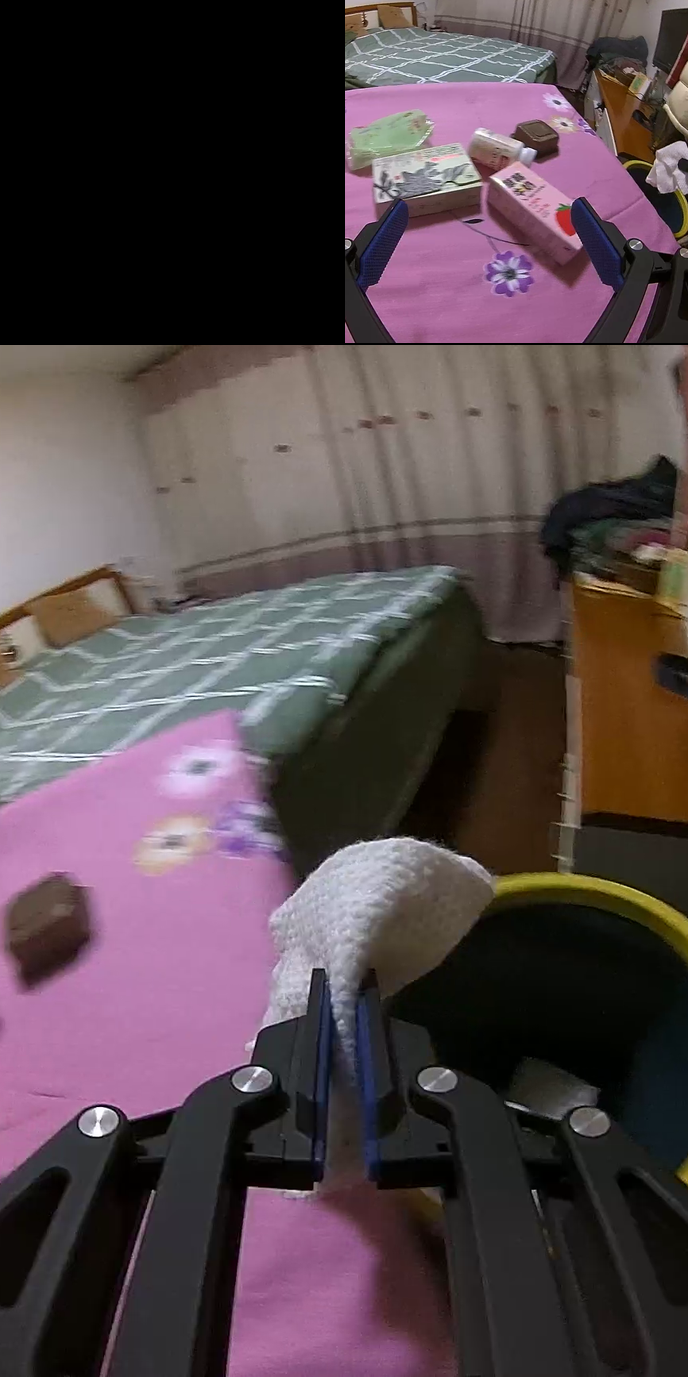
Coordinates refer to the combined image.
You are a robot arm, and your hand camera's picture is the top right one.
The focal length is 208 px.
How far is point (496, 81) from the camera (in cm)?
102.8
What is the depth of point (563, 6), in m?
2.28
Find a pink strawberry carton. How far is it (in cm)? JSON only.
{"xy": [533, 213], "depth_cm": 18.9}
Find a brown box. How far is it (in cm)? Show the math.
Position in the image: (536, 133)
Edge pixels: (521, 122), (555, 153)
Size in pixels = √((555 − 521)² + (153 − 122)²) = 46 px
Real size ≈ 7.8 cm
Depth = focal length × real size ÷ size in pixels = 208 × 7.8 ÷ 46 = 35.3 cm
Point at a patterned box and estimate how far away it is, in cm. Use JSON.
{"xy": [425, 178], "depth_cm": 21.9}
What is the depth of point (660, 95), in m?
1.21
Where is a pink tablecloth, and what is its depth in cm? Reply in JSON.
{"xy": [434, 276], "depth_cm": 16.2}
